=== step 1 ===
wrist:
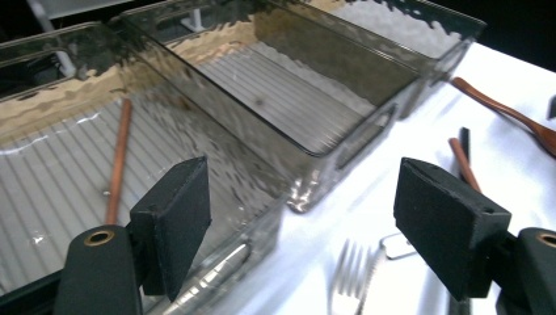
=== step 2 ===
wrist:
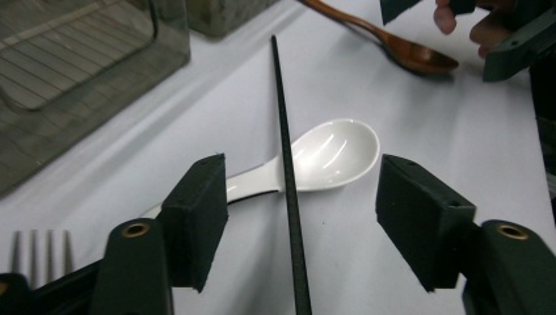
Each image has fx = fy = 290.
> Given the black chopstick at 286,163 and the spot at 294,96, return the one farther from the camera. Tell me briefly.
The spot at 294,96 is more distant.
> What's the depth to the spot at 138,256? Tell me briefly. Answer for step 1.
About 2.5 inches from the camera.
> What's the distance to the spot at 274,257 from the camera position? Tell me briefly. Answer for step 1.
Around 8.4 inches.
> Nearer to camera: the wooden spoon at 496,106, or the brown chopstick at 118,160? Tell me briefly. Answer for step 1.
the brown chopstick
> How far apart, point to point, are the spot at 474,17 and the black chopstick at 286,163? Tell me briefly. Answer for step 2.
14.1 inches or so.
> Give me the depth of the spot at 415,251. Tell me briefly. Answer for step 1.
The depth is 8.6 inches.
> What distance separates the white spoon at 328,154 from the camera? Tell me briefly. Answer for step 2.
The depth is 6.7 inches.
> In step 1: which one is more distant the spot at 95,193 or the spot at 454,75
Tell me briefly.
Probably the spot at 454,75.
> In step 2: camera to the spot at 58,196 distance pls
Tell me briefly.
It's about 5.4 inches away.
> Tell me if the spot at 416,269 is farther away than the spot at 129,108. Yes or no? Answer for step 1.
No.
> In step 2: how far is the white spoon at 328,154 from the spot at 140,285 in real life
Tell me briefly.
It's about 5.3 inches.
